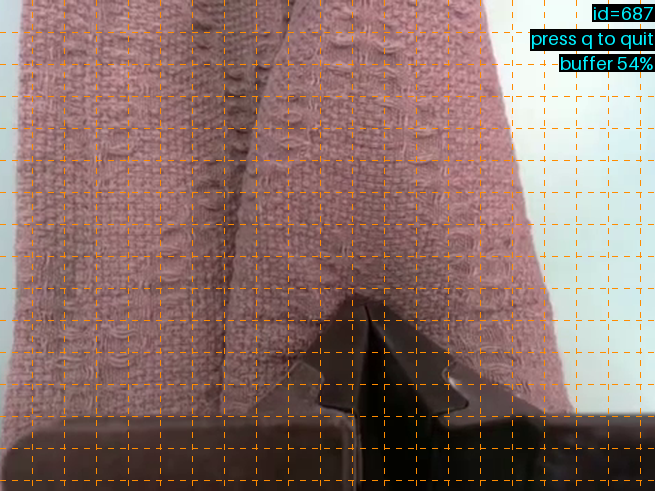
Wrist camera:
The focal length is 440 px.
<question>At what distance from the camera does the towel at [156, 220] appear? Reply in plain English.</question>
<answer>About 112mm from the camera.</answer>
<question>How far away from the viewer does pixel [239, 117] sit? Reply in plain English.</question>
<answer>Estimated at 120mm.</answer>
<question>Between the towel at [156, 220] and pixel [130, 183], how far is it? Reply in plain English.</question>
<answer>roughly 11mm</answer>
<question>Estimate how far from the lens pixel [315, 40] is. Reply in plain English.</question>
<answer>107mm, roughly.</answer>
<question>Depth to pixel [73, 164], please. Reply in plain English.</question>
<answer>Maybe 110mm.</answer>
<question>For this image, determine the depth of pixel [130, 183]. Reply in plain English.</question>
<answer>It's roughly 111mm from the lens.</answer>
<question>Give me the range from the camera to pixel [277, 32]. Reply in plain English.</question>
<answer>Somewhere near 120mm.</answer>
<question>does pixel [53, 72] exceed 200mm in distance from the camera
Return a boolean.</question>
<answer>False</answer>
